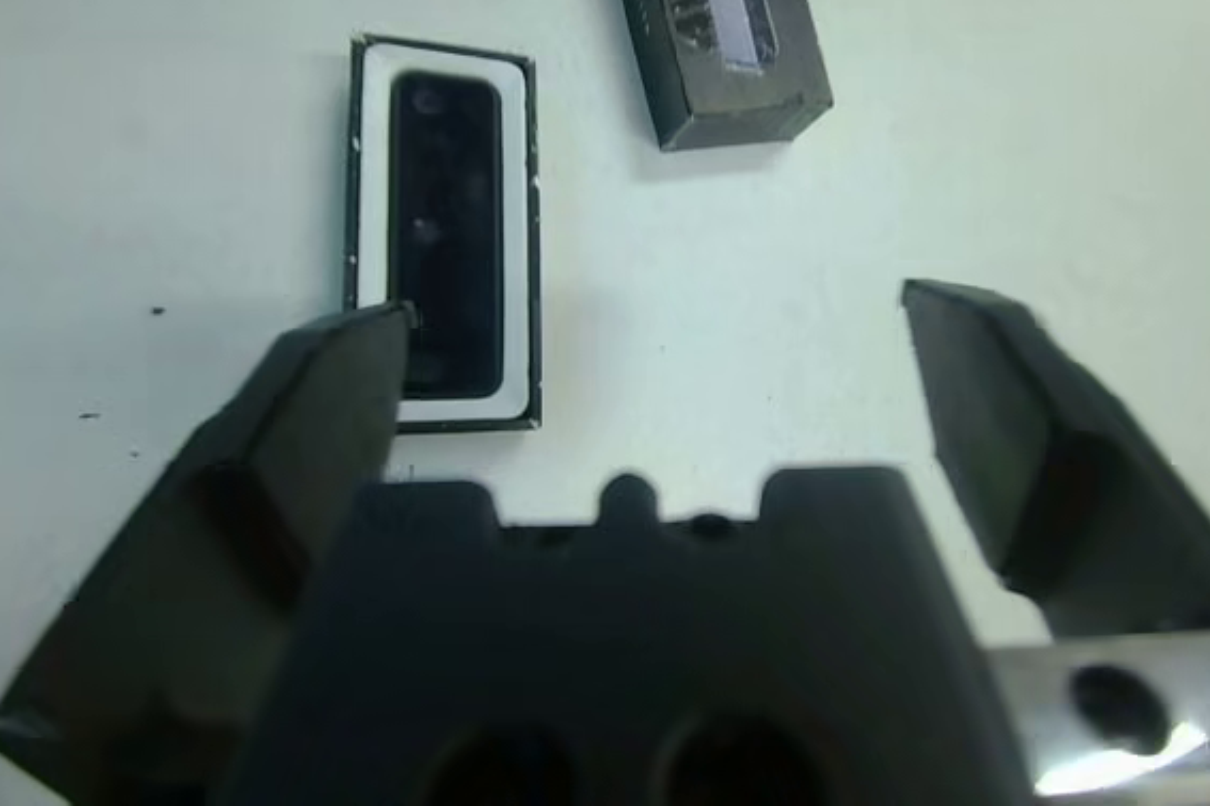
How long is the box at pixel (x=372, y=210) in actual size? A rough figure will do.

10 cm

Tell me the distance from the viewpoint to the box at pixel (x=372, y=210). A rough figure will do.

16 cm

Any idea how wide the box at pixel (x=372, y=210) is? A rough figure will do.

5 cm

